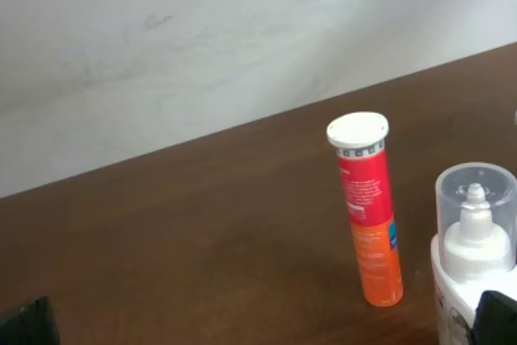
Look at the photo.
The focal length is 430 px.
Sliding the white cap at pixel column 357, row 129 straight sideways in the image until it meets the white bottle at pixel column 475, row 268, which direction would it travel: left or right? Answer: Right
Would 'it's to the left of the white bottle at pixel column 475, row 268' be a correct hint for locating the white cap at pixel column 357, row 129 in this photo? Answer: Yes
